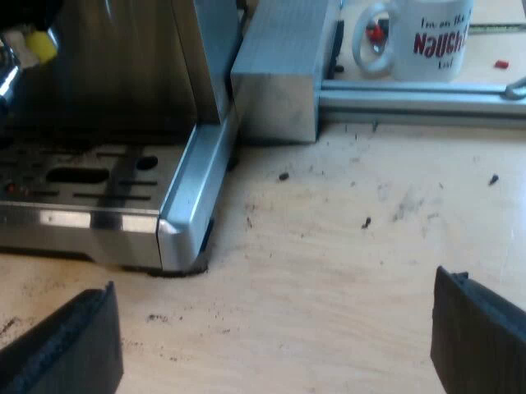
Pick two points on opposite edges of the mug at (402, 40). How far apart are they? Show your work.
True size ≈ 11.5 cm
Edge pixels: (352, 40), (466, 40)
Size in pixels = 466 - 352 = 114 px
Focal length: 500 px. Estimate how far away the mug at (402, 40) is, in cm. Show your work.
Distance = focal length × true size / size in pixels = 500 × 11.5 / 114 = 50.4 cm
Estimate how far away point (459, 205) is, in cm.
43.3
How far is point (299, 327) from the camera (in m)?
0.372
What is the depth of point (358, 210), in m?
0.441
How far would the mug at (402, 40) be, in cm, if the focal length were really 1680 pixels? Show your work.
Distance = focal length × true size / size in pixels = 1680 × 11.5 / 114 = 169.5 cm
